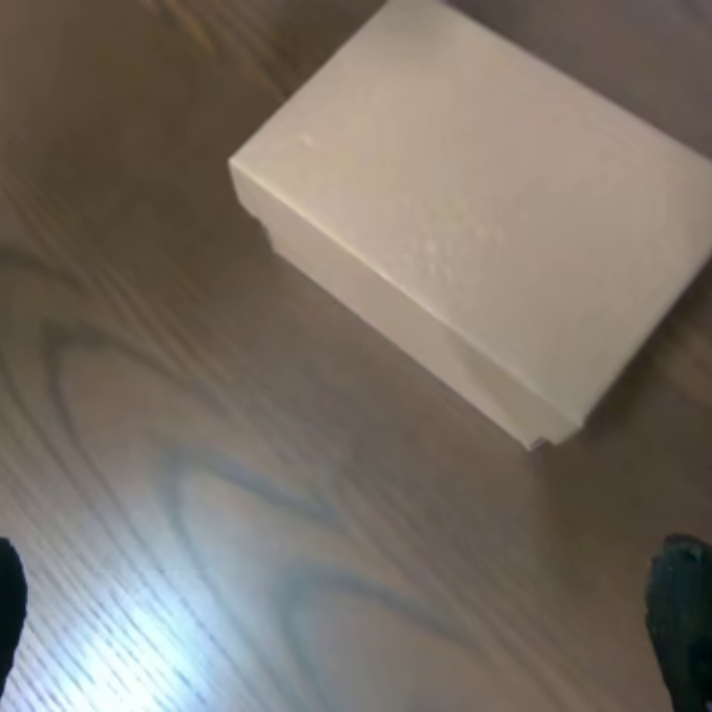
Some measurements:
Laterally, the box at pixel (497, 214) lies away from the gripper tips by 0.072 m right.
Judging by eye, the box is 0.282 m from the camera.
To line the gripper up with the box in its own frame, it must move 0.010 m up.
